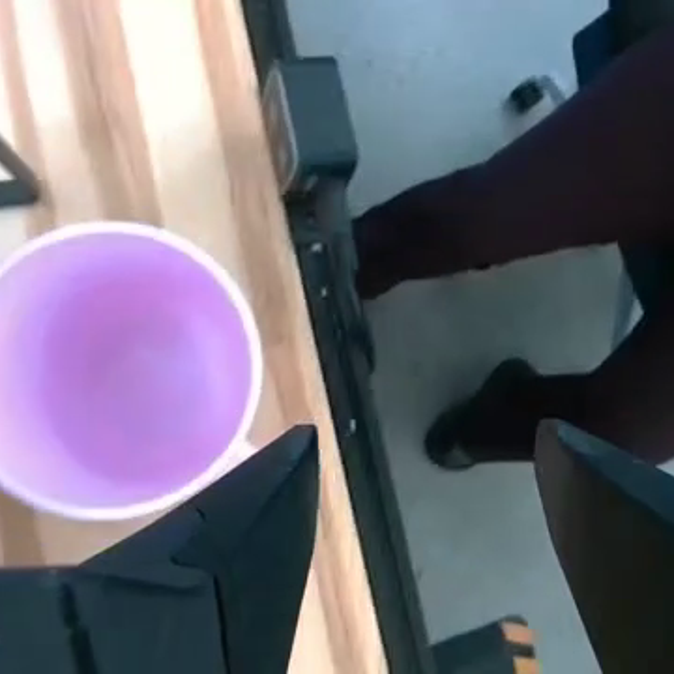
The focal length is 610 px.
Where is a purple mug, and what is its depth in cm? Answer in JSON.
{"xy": [103, 367], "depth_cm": 25.1}
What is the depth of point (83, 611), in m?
0.04
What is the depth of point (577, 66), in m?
0.79
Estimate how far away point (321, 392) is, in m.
0.28
